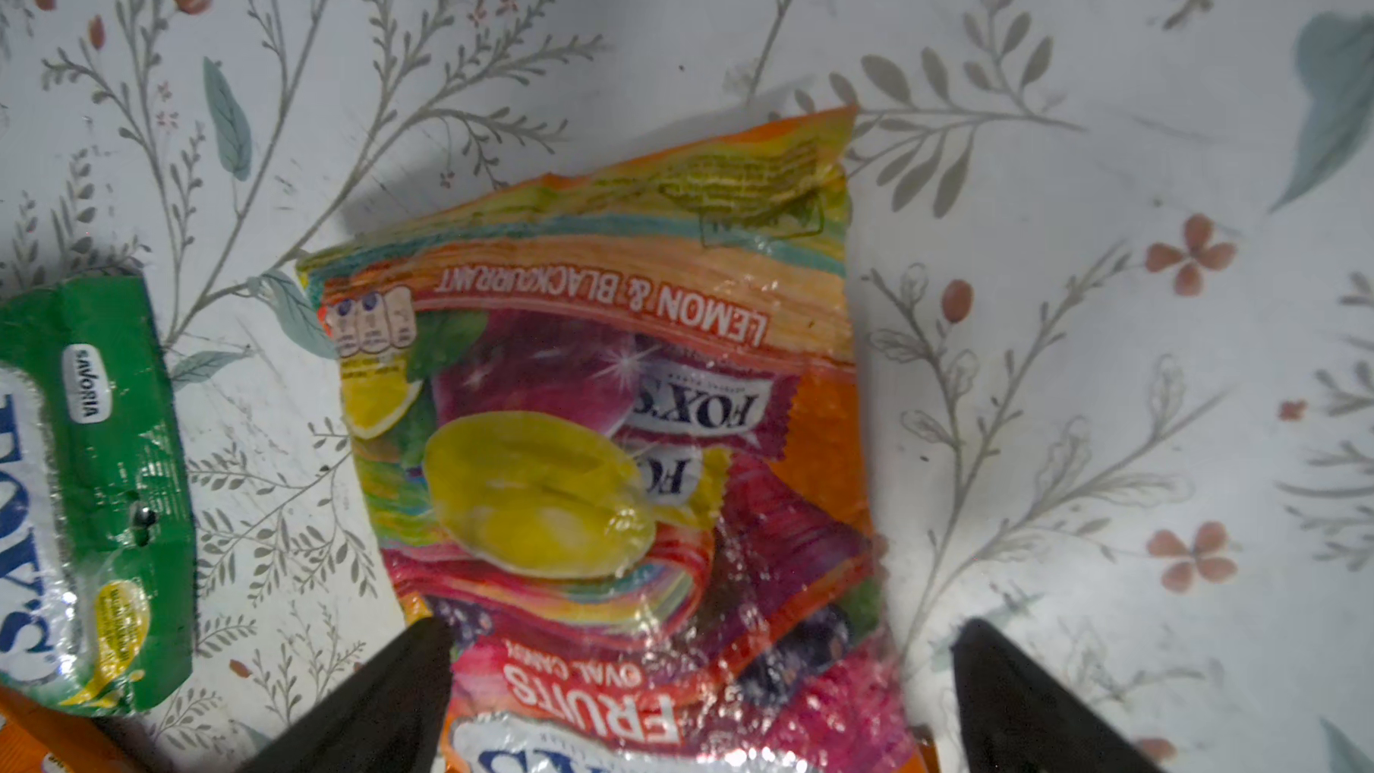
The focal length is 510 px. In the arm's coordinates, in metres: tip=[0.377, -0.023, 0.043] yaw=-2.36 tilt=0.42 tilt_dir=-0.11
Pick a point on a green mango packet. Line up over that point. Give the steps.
Green mango packet: pixel (99, 550)
Spot straight below the gripper: (710, 647)
Offset right in the picture ~ -0.210 m
Offset up in the picture ~ -0.020 m, ignoring height (the point only appears above the landing spot because of the viewpoint)
Picture right, in the arm's axes = (cos(yaw), sin(yaw)) = (cos(-2.36), sin(-2.36)) = (-0.710, -0.704)
Picture up, in the arm's axes = (-sin(yaw), cos(yaw)) = (0.704, -0.710)
Move = offset right * picture right + offset up * picture up = -0.210 * (-0.710, -0.704) + (-0.020) * (0.704, -0.710) = (0.135, 0.162) m
Target = tip + move = (0.377, -0.023) + (0.135, 0.162) = (0.512, 0.139) m
Length of the move = sqrt(0.135**2 + 0.162**2) = 0.211 m
Lined up to begin with (within 0.02 m)? 0.211 >= 0.02, so no
